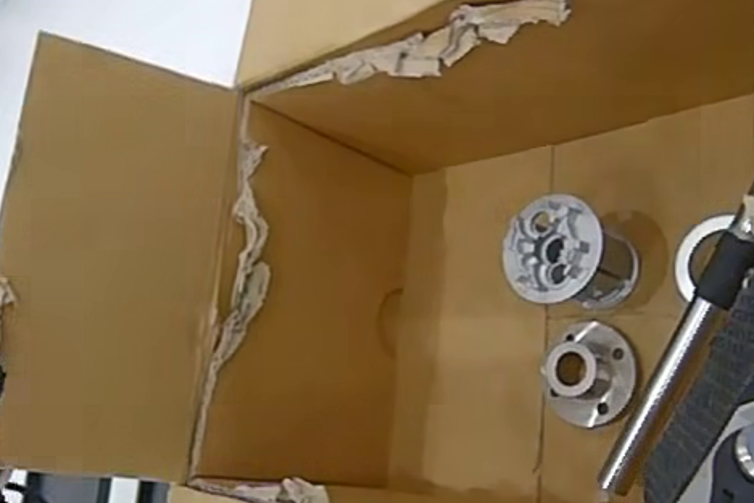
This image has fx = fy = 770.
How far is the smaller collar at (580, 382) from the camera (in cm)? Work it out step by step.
True span ~ 5.3 cm
Endpoints: (549, 399), (636, 353)
Span in pixels = sqrt((636 - 549)**2 + (399 - 353)**2) = 98 px
Depth = focal length * true span / span in pixels = 770 * 5.3 / 98 = 41.6 cm
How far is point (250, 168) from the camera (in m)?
0.464
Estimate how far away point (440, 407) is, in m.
0.491
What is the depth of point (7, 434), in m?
0.370
